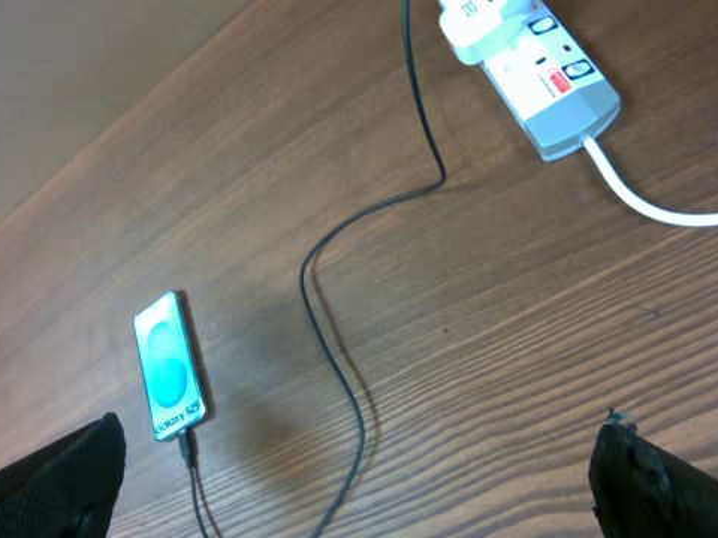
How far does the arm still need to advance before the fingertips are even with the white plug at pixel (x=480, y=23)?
0.350 meters.
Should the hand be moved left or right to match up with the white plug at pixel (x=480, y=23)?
Right.
